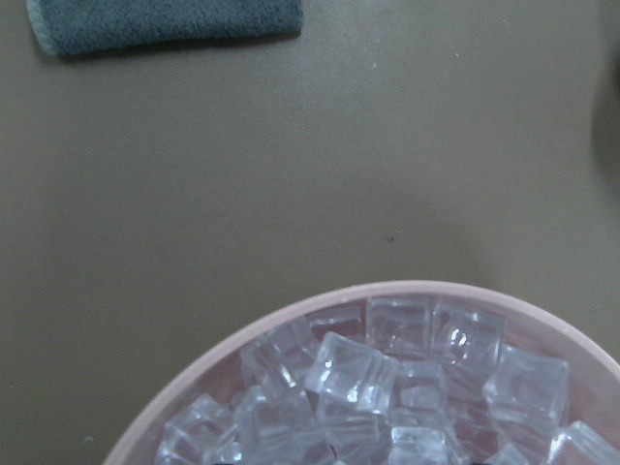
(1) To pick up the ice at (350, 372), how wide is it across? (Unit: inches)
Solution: roughly 1.2 in
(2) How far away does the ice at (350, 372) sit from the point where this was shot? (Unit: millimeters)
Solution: roughly 171 mm
